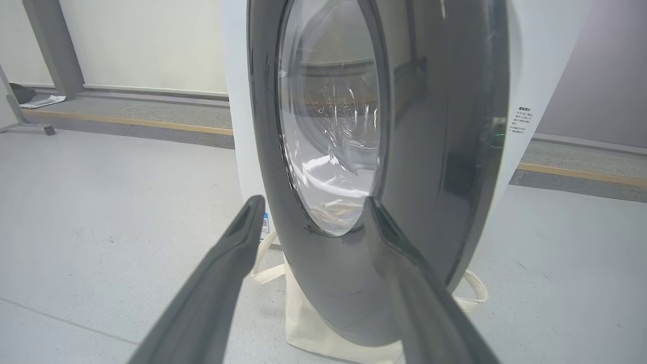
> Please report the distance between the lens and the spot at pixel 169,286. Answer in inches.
About 23.3 in
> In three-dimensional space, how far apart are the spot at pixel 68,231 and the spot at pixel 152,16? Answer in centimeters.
About 109.1 cm
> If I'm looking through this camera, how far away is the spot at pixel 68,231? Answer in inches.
About 28.2 in
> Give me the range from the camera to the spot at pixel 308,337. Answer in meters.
About 0.462 m
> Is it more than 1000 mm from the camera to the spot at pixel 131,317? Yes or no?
No
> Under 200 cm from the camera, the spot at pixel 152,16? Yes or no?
Yes
